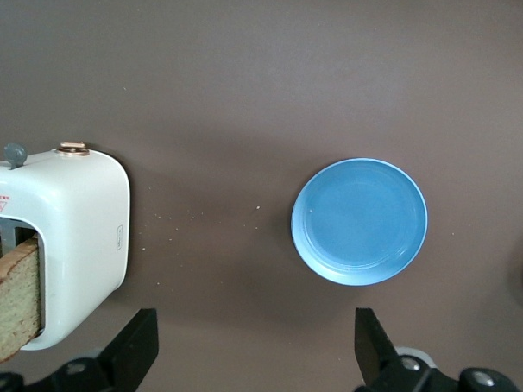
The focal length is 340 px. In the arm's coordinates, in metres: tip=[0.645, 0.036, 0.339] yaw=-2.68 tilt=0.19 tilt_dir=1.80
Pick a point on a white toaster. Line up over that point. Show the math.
White toaster: pixel (67, 193)
Spot straight below the gripper: (281, 166)
Offset right in the picture: about -0.234 m
Offset up in the picture: about 0.004 m
Picture right, in the arm's axes = (cos(yaw), sin(yaw)) = (cos(-2.68), sin(-2.68)) = (-0.895, -0.445)
Picture up, in the arm's axes = (-sin(yaw), cos(yaw)) = (0.445, -0.895)
Move = offset right * picture right + offset up * picture up = -0.234 * (-0.895, -0.445) + 0.004 * (0.445, -0.895) = (0.211, 0.101) m
Goal = tip + move = (0.645, 0.036) + (0.211, 0.101) = (0.856, 0.137) m
Length of the move = sqrt(0.211^2 + 0.101^2) = 0.234 m
Lined up to begin with (within 0.02 m)? 0.234 >= 0.02, so no
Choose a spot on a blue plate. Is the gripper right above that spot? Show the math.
Blue plate: pixel (359, 215)
Spot straight below the gripper: (281, 166)
Offset right in the picture: about 0.116 m
Offset up in the picture: about -0.074 m
Picture right, in the arm's axes = (cos(yaw), sin(yaw)) = (cos(-2.68), sin(-2.68)) = (-0.895, -0.445)
Picture up, in the arm's axes = (-sin(yaw), cos(yaw)) = (0.445, -0.895)
Move = offset right * picture right + offset up * picture up = 0.116 * (-0.895, -0.445) + (-0.074) * (0.445, -0.895) = (-0.137, 0.015) m
Goal = tip + move = (0.645, 0.036) + (-0.137, 0.015) = (0.508, 0.051) m
Length of the move = sqrt((-0.137)^2 + 0.015^2) = 0.138 m
Lined up (within 0.02 m)? 0.138 >= 0.02, so no
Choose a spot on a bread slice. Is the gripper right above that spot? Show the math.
Bread slice: pixel (20, 275)
Spot straight below the gripper: (281, 166)
Offset right in the picture: about -0.270 m
Offset up in the picture: about -0.071 m
Picture right, in the arm's axes = (cos(yaw), sin(yaw)) = (cos(-2.68), sin(-2.68)) = (-0.895, -0.445)
Picture up, in the arm's axes = (-sin(yaw), cos(yaw)) = (0.445, -0.895)
Move = offset right * picture right + offset up * picture up = -0.270 * (-0.895, -0.445) + (-0.071) * (0.445, -0.895) = (0.210, 0.184) m
Goal = tip + move = (0.645, 0.036) + (0.210, 0.184) = (0.855, 0.220) m
Length of the move = sqrt(0.210^2 + 0.184^2) = 0.279 m
Lined up (within 0.02 m)? 0.279 >= 0.02, so no
